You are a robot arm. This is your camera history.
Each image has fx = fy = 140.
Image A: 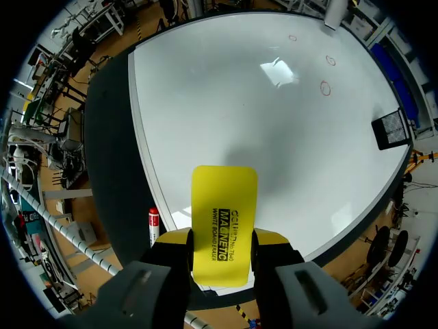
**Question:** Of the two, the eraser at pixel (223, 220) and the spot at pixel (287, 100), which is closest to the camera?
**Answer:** It looks like the eraser at pixel (223, 220) is nearer.

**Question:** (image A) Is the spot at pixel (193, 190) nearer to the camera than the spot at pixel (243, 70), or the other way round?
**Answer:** The spot at pixel (193, 190) is nearer the lens.

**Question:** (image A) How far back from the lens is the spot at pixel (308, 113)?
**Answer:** Roughly 19.5 cm.

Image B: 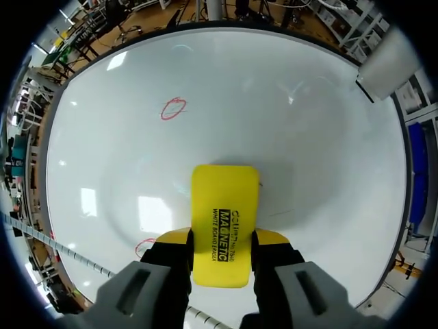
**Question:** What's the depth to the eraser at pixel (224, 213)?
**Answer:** I'd say 9.3 cm.

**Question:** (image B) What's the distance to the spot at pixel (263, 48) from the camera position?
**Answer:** I'd estimate 13.8 cm.

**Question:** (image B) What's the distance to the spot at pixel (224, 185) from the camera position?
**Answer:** 9.4 cm from the camera.

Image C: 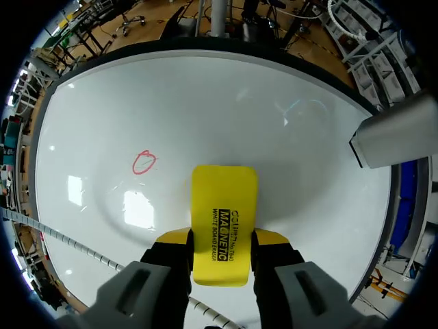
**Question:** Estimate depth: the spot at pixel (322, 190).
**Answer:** It's about 14.5 cm away.

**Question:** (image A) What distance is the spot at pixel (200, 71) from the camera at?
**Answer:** About 20.8 cm from the camera.

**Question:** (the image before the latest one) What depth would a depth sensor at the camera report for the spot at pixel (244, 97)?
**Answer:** Depth: 13.4 cm.

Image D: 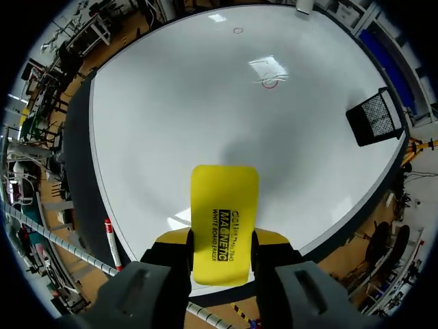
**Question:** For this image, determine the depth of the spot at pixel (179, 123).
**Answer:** About 19.4 cm.

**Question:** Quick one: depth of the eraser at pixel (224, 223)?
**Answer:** 9.2 cm, roughly.

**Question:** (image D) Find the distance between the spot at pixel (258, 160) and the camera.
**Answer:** It's 18.5 cm away.

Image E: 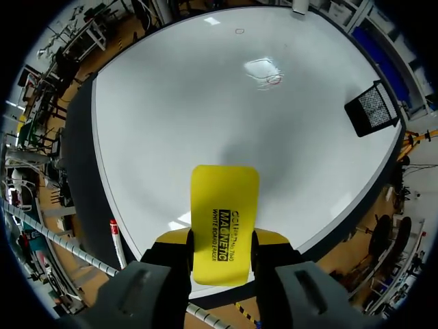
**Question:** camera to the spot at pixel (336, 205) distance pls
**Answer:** It's roughly 17.9 cm from the lens.

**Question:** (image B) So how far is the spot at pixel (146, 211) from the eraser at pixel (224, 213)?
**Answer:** Straight line: 8.9 cm.

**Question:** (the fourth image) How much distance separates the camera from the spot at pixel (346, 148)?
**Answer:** Looks like 17.8 cm.

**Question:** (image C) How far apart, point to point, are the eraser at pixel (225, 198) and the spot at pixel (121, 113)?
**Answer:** Approximately 15.7 cm.

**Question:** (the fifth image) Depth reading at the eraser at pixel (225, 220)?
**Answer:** Maybe 9.3 cm.

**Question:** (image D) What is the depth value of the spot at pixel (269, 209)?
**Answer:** It's about 18.1 cm away.

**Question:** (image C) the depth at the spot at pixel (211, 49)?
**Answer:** It's about 14.8 cm away.

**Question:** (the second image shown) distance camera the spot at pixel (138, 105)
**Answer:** Maybe 13.8 cm.

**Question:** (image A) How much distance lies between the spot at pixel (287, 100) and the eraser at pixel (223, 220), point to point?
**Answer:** Roughly 20.7 cm.

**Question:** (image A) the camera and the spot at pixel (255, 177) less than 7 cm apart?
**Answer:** no

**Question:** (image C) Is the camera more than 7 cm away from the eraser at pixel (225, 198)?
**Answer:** yes

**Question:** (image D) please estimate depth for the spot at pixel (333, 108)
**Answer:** It's 18.2 cm away.

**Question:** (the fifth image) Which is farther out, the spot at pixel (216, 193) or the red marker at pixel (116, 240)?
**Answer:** The more distant is the red marker at pixel (116, 240).

